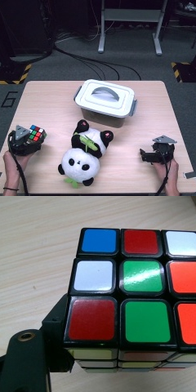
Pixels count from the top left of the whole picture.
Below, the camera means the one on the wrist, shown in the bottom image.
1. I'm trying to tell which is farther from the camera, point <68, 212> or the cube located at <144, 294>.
point <68, 212>
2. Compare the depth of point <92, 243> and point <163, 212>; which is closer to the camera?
point <92, 243>
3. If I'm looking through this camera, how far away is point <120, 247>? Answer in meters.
0.069
